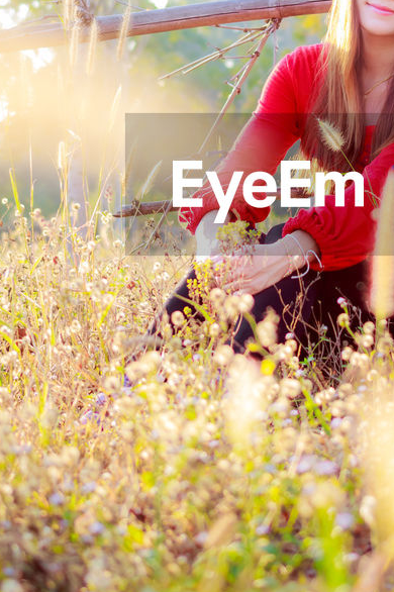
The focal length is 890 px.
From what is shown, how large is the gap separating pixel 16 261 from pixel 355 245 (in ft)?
3.89

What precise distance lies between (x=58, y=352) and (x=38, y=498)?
888 millimetres

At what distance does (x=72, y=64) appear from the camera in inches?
114

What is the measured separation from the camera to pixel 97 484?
1.65m

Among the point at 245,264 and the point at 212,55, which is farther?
the point at 212,55

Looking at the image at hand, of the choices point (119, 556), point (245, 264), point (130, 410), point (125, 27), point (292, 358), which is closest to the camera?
point (119, 556)

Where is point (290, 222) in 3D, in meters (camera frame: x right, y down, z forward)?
(0.33, -0.26, 3.14)

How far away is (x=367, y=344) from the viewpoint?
202cm

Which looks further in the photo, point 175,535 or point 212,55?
point 212,55

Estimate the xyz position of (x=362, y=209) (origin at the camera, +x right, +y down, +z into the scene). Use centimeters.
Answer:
(57, -30, 304)

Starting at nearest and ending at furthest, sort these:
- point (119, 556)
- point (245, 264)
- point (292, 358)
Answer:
point (119, 556), point (292, 358), point (245, 264)

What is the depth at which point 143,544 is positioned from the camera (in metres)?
1.54

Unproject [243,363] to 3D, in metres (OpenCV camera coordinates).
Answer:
(0.10, 0.14, 1.97)

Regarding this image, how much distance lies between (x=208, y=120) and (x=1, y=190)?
13208 millimetres

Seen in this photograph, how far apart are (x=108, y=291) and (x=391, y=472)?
5.05 feet

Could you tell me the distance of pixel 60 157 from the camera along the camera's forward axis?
2.93 meters

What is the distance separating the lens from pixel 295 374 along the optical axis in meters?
2.39

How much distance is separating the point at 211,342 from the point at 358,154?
131 centimetres

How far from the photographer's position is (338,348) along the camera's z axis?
2919 mm

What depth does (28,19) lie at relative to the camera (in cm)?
437

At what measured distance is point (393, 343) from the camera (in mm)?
2301

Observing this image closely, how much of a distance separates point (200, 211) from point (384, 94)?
810 mm

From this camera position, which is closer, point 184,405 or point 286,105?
point 184,405
